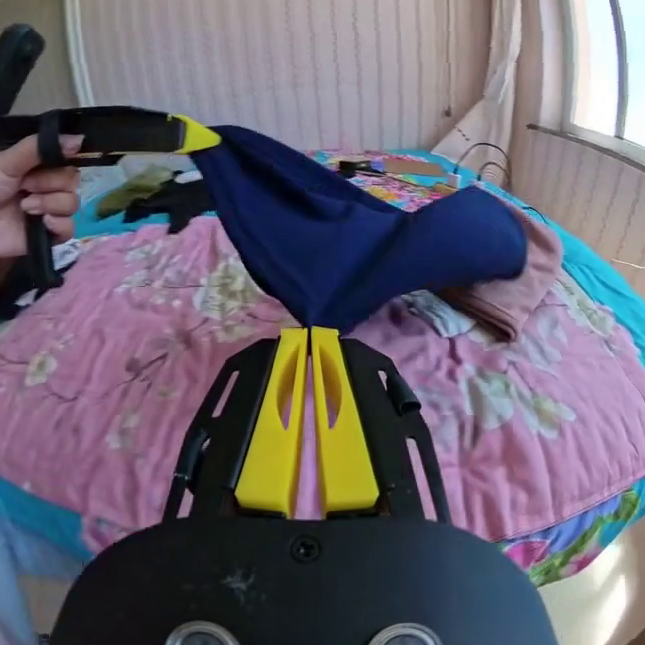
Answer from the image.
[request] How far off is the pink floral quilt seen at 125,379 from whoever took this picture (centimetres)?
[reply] 31.1 centimetres.
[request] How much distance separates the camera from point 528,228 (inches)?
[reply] 17.2 inches.
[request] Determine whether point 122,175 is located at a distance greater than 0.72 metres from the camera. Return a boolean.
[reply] True
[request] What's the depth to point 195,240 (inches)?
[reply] 23.1 inches.
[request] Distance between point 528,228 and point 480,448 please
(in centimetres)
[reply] 43.0 centimetres.
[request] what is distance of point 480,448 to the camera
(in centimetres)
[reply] 23.7 centimetres.
